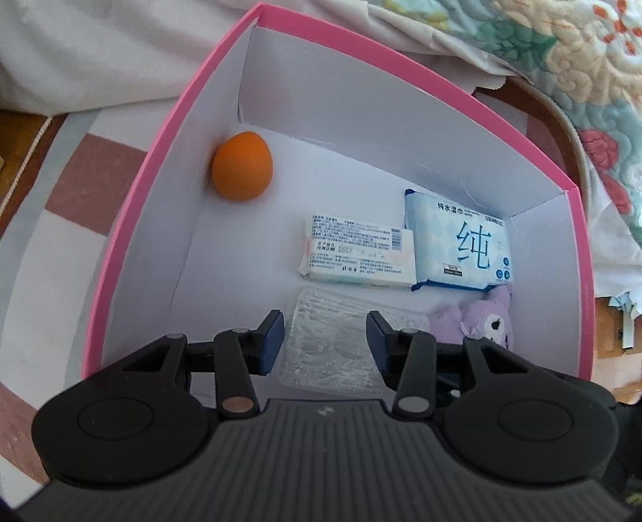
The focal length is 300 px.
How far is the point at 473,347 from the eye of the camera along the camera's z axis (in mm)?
85

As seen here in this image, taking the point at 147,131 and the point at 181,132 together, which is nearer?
the point at 181,132

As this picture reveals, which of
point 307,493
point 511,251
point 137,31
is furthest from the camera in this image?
point 511,251

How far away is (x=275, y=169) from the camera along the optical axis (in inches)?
8.46

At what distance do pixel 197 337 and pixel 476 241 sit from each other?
0.233 meters

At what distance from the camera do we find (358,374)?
18.9 cm

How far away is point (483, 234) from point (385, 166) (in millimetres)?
108

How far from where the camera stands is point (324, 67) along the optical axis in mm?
156

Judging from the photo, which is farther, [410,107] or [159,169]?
[410,107]

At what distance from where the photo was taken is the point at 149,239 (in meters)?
0.097

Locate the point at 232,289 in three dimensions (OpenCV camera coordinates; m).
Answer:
(-0.057, 0.026, 0.182)

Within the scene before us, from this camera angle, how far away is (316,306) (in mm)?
198

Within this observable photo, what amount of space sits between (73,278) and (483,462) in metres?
0.221

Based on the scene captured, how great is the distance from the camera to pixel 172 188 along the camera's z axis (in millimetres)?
110

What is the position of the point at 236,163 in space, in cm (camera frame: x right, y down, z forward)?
(-5.2, -5.2, 17.2)

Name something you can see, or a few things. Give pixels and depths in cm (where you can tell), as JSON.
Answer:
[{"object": "pink box", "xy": [133, 225], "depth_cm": 7.9}, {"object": "clear plastic packet", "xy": [333, 341]}, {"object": "orange egg-shaped sponge", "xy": [243, 166], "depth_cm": 17.3}, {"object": "white wrapped bar", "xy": [357, 257], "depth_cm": 19.3}]

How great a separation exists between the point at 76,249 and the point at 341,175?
0.206m

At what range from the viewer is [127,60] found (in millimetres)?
147
